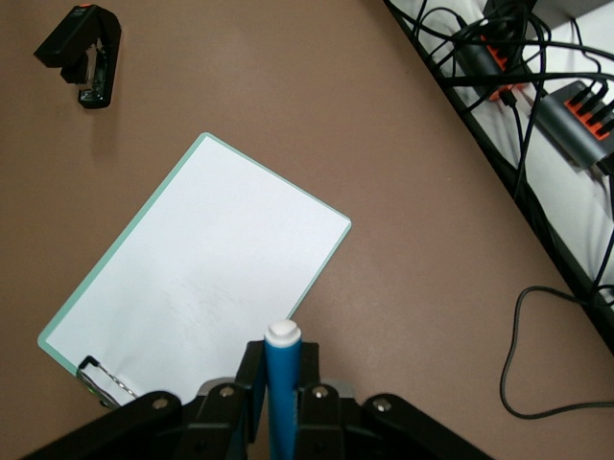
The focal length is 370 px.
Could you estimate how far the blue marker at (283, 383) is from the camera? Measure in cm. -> 15.2 cm
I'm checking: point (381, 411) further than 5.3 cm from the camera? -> yes
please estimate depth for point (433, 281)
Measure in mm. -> 399 mm
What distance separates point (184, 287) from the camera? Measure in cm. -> 41.3 cm
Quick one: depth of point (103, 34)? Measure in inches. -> 19.2 in
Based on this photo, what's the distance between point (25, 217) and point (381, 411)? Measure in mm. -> 512 mm
